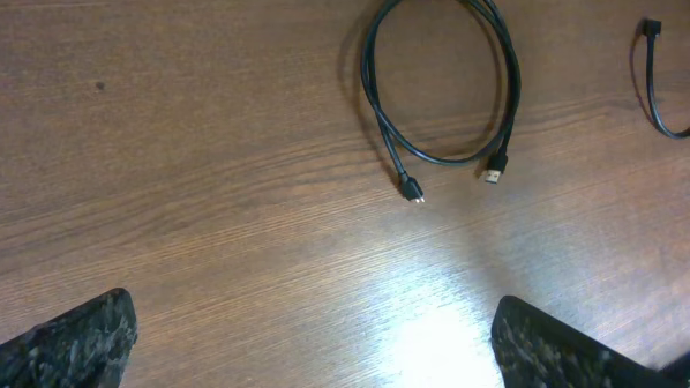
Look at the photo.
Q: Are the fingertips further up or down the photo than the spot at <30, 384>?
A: up
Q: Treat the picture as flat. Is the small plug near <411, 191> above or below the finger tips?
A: above
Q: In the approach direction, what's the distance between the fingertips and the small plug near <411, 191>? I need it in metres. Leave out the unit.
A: 0.226
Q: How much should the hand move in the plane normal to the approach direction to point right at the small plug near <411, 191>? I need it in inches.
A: 3.2 right, then 3.3 down
